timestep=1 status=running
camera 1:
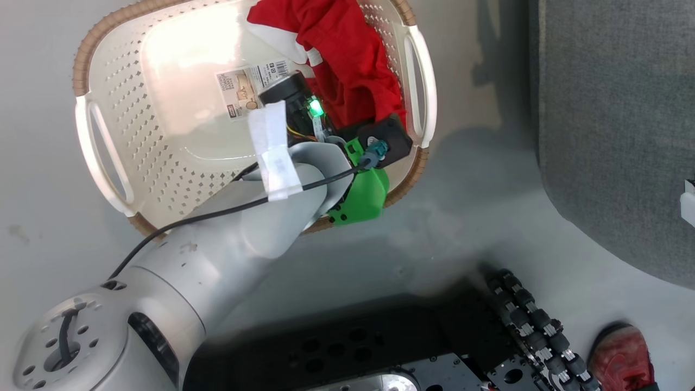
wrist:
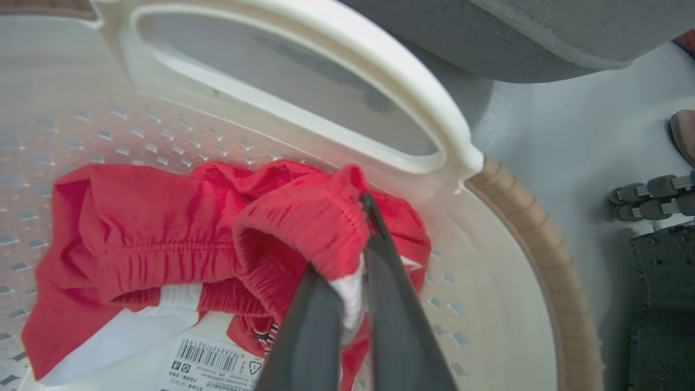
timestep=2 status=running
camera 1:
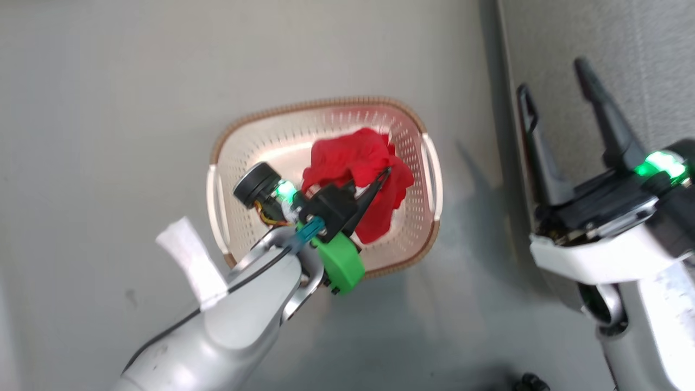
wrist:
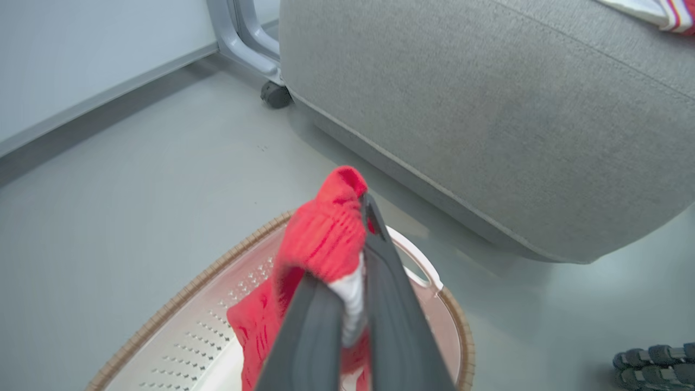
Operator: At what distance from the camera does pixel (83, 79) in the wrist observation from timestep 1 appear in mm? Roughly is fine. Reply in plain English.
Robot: Maybe 80 mm.
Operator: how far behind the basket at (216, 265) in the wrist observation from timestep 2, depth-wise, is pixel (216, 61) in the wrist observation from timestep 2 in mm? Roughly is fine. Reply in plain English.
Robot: The gap is 409 mm.
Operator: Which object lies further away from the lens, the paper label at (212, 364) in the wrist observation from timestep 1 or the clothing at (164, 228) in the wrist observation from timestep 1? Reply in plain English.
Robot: I think the paper label.
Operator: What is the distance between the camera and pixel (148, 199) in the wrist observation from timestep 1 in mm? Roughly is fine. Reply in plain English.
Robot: Its depth is about 113 mm.
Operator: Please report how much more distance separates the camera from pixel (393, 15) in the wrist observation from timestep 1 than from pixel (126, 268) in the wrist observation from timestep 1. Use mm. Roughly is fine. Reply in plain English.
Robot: Just about 94 mm.
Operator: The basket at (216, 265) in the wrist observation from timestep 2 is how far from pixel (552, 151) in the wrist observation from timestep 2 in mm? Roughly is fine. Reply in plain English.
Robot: They're about 333 mm apart.
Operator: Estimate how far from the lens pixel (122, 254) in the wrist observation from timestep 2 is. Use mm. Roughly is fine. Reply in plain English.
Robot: That's 373 mm.
